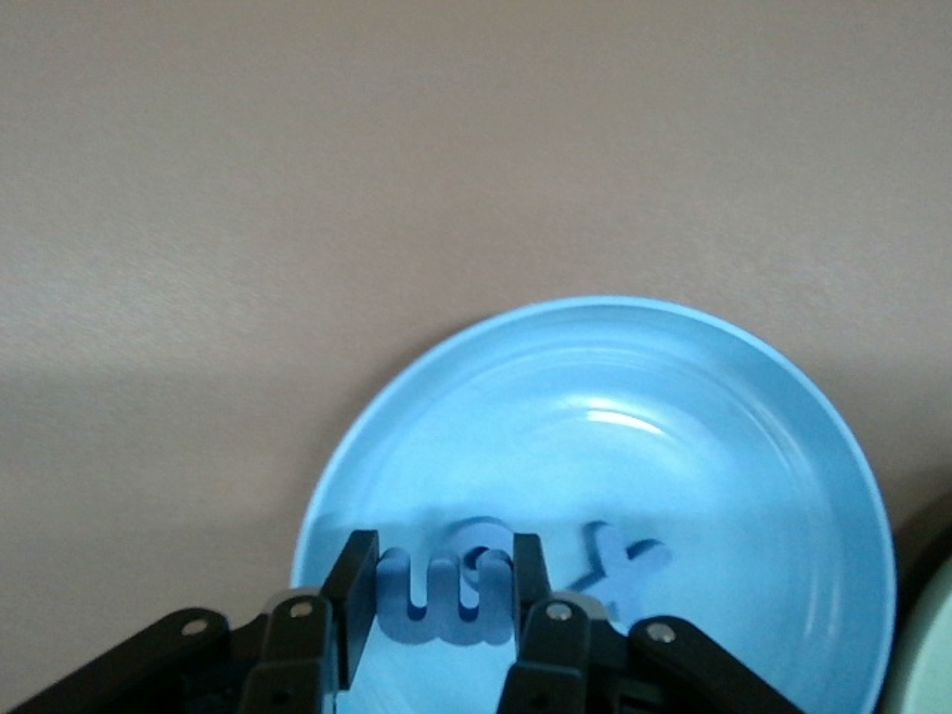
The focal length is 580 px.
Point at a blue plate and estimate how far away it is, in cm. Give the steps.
Location: (635, 415)
Opposite edges: (363, 415), (890, 545)
Size in pixels = √((890 − 363)² + (545 − 415)²) = 543 px
Physical size ≈ 18.0 cm
Distance = focal length × physical size ÷ size in pixels = 580 × 18.0 ÷ 543 = 19.2 cm
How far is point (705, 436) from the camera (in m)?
0.20
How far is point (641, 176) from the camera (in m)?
0.21
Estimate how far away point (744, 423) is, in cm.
20.3
